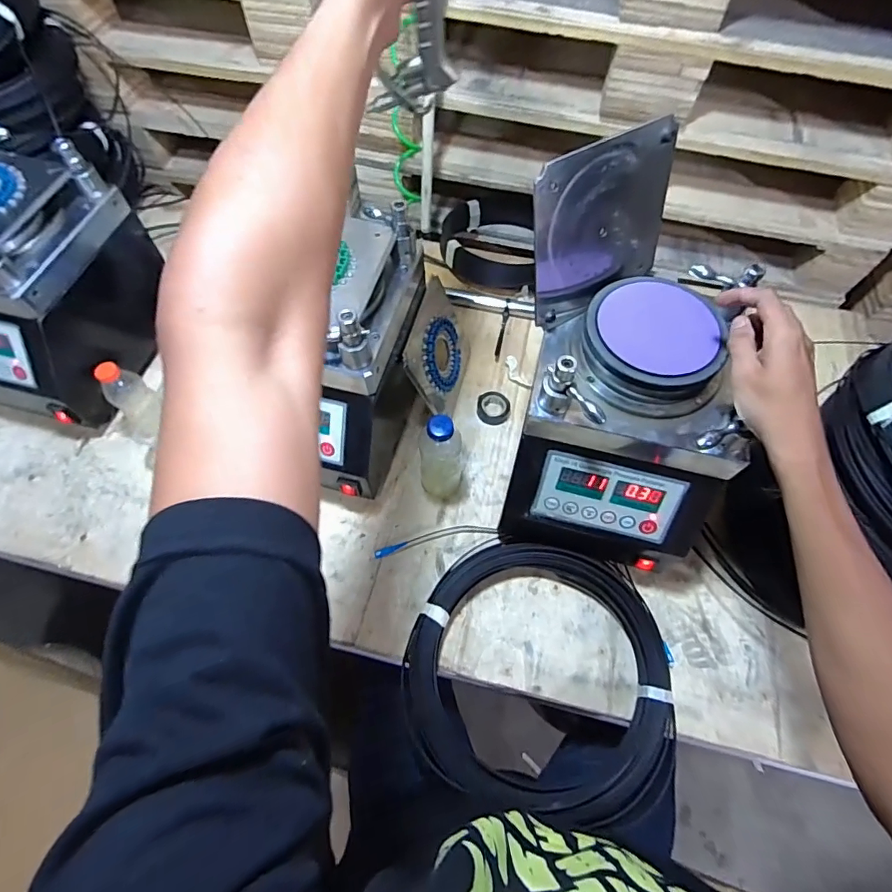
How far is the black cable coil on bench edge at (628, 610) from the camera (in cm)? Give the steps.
Opposite edges: (542, 545), (542, 819)
Physical span ≈ 32.8 cm
Span in pixels = 819 − 545 = 274 px
Focal length ≈ 470 px
Depth = focal length × physical span / span in pixels = 470 × 32.8 / 274 = 56.3 cm
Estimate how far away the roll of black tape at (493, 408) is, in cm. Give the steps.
Opposite edges: (493, 391), (493, 426)
Physical span ≈ 5.7 cm
Span in pixels = 426 − 391 = 35 px
Depth = focal length × physical span / span in pixels = 470 × 5.7 / 35 = 76.5 cm
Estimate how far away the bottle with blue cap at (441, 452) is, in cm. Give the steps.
Opposite edges: (439, 414), (444, 501)
Physical span ≈ 11.9 cm
Span in pixels = √((444 − 439)² + (501 − 414)²) = 87 px
Depth = focal length × physical span / span in pixels = 470 × 11.9 / 87 = 64.3 cm
